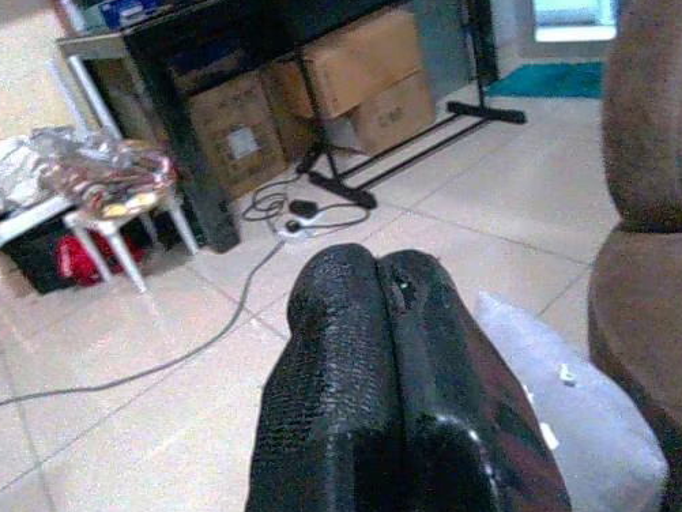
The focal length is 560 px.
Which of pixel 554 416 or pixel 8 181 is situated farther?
pixel 8 181

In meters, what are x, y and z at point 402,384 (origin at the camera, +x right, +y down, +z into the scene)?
(0.007, 0.015, 0.065)

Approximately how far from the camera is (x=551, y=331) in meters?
0.587

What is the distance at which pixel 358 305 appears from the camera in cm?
7.2

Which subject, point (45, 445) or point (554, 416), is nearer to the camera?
point (554, 416)

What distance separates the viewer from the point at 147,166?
153.7 cm

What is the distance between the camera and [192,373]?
1288 mm

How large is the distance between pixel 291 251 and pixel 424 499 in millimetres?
1561

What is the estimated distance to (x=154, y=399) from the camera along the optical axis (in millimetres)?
1255

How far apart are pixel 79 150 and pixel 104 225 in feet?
0.698

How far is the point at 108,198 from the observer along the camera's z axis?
1.505m

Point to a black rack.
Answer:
(301,15)

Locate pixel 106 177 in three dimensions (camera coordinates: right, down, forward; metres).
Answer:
(-0.633, -0.212, 1.484)

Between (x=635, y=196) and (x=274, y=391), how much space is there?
0.696 metres

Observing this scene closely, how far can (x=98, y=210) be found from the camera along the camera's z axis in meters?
1.510

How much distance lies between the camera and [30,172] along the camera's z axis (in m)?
1.705

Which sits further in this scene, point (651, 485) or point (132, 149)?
point (132, 149)

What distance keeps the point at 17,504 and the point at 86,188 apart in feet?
2.554
